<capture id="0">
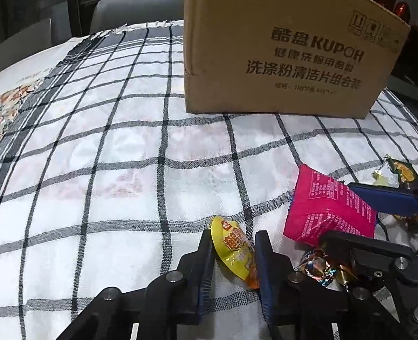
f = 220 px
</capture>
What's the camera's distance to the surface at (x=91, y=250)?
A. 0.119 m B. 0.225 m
A. 0.119 m
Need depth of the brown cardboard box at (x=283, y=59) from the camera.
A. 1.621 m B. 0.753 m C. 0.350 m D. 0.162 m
D. 0.162 m
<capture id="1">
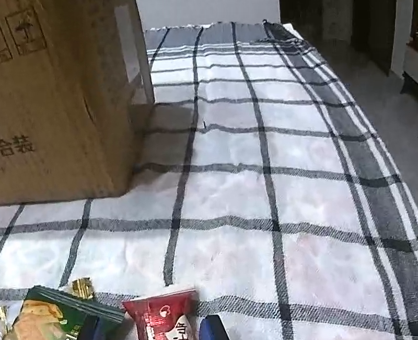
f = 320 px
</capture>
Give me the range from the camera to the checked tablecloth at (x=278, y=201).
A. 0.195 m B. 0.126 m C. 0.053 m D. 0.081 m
A. 0.195 m
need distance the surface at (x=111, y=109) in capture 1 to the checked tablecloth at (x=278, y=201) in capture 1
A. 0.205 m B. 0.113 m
B. 0.113 m
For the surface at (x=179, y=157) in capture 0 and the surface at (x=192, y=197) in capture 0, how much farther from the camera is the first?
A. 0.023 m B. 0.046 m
A. 0.023 m
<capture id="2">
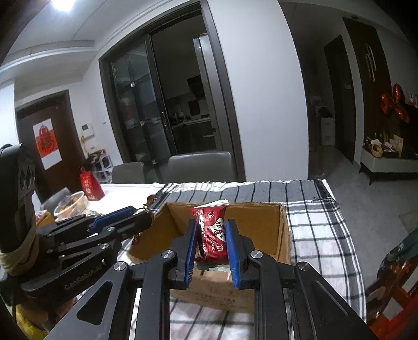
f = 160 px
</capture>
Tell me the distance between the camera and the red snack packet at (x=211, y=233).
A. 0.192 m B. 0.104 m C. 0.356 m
B. 0.104 m
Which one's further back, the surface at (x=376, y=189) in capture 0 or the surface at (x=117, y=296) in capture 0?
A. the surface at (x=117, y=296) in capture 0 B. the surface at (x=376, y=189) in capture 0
B. the surface at (x=376, y=189) in capture 0
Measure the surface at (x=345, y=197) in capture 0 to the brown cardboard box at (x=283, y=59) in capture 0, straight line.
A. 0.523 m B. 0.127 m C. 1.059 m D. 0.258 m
B. 0.127 m
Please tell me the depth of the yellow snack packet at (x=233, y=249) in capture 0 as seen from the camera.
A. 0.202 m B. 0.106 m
B. 0.106 m
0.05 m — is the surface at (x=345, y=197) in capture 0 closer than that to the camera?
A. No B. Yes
A. No
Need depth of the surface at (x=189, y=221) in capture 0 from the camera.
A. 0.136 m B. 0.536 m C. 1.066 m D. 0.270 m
A. 0.136 m
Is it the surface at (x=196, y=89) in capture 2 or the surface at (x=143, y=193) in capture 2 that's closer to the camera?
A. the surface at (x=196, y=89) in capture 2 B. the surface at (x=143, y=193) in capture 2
B. the surface at (x=143, y=193) in capture 2
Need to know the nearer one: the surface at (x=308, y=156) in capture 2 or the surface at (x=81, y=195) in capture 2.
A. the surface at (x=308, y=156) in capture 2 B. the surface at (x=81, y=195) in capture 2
B. the surface at (x=81, y=195) in capture 2
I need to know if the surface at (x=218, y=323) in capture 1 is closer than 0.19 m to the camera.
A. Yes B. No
A. Yes
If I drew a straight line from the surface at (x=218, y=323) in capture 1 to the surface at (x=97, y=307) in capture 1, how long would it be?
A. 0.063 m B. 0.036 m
A. 0.063 m
